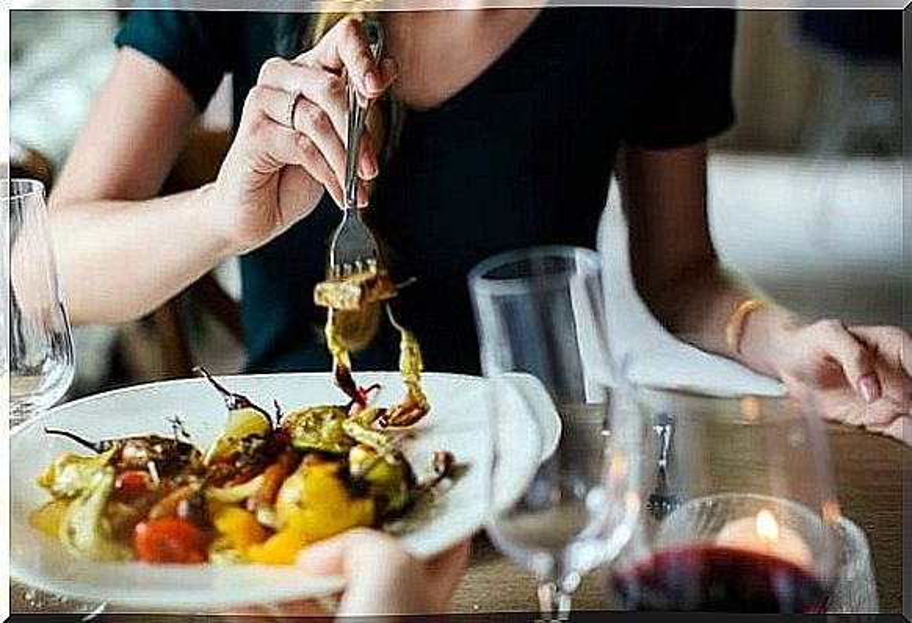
<question>Edge to edge, how wide is the wine glass @ x=729, y=509?</question>
<answer>0.10 metres</answer>
<question>What is the longest dimension of the white plate?</question>
<answer>0.28 metres</answer>
<question>What does the empty wine glass @ x=35, y=338 measure lengthwise?</question>
<answer>0.23 metres</answer>
